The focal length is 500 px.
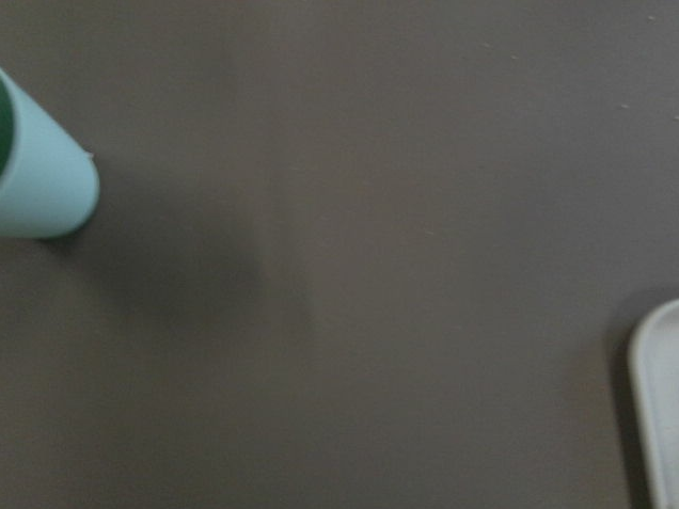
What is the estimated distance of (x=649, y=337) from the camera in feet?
0.865

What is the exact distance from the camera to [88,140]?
275mm

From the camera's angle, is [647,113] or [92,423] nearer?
[92,423]

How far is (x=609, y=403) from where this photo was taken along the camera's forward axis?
260mm

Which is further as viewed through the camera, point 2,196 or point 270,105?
point 270,105

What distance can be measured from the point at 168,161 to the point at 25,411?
15.0 centimetres

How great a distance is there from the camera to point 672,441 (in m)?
0.257

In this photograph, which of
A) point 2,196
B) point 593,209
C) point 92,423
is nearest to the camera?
point 2,196

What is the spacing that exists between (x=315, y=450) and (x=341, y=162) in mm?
154

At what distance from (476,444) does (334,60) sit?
0.224 metres

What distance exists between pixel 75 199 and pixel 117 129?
0.049 m

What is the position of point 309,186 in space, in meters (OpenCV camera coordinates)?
(-0.017, -0.038, 0.274)

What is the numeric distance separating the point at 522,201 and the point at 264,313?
0.154 metres

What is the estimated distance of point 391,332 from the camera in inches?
10.40

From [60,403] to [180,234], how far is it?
0.107 meters

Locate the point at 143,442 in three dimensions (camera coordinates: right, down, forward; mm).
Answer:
(-100, 96, 254)

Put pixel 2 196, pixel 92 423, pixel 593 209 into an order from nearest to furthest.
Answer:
pixel 2 196 < pixel 92 423 < pixel 593 209

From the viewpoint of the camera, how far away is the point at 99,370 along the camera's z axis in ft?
0.847

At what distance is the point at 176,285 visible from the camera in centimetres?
26.5

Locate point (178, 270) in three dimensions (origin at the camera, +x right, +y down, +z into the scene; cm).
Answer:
(-8.6, 0.9, 26.6)

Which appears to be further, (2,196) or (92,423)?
(92,423)

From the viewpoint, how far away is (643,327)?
264 millimetres

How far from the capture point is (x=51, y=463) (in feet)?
0.826
